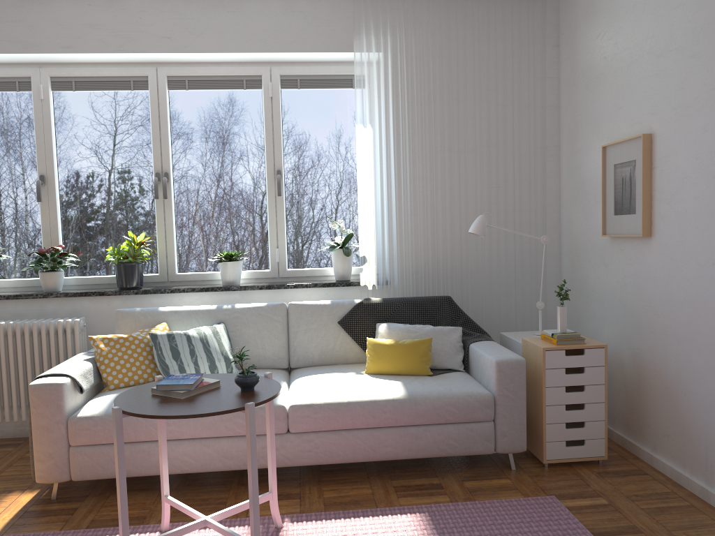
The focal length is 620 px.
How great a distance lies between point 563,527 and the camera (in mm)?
2576

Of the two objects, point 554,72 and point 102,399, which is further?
point 554,72

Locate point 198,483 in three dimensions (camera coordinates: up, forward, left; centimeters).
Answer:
(-105, 319, 82)

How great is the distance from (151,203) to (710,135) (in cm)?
335

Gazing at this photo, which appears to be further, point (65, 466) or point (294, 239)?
point (294, 239)

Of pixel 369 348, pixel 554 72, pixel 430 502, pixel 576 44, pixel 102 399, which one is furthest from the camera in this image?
pixel 554 72

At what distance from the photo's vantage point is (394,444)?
3105 mm

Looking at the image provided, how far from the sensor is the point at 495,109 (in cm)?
410

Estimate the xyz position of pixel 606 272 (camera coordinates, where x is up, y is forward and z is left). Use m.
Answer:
(0.04, 3.67, -1.48)

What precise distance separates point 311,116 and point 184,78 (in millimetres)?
889

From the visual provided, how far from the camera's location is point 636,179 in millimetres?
3229

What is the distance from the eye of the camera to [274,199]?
4306mm

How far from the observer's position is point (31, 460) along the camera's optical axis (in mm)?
3048

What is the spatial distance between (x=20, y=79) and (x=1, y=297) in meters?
1.46

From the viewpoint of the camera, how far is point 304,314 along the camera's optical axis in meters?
3.81

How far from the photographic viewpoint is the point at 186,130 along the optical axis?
4253 mm

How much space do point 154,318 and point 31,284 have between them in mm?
1109

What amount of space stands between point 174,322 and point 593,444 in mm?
2461

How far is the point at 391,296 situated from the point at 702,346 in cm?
190

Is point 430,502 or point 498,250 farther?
point 498,250

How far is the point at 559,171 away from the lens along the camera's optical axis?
4.26 metres

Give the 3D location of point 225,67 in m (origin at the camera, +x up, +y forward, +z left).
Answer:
(1.44, 4.21, 0.90)

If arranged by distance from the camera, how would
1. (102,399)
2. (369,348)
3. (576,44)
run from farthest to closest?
(576,44) > (369,348) > (102,399)
